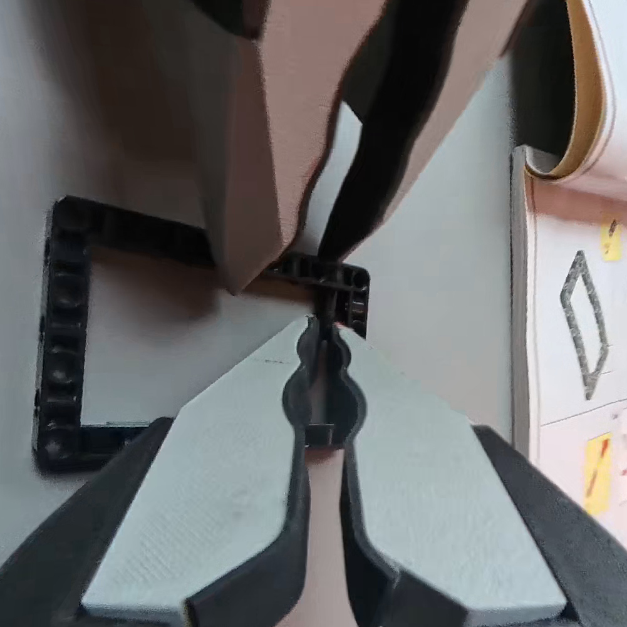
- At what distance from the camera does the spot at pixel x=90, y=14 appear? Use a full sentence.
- Looking through the camera, the spot at pixel x=90, y=14 is about 0.124 m away.
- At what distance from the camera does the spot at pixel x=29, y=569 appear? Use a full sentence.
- Looking through the camera, the spot at pixel x=29, y=569 is about 0.066 m away.
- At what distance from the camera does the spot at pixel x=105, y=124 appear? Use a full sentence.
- Looking through the camera, the spot at pixel x=105, y=124 is about 0.124 m away.
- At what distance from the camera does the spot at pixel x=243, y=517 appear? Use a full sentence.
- Looking through the camera, the spot at pixel x=243, y=517 is about 0.073 m away.
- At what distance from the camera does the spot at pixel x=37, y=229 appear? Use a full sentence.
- Looking through the camera, the spot at pixel x=37, y=229 is about 0.114 m away.
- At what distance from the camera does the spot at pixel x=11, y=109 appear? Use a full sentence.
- Looking through the camera, the spot at pixel x=11, y=109 is about 0.113 m away.
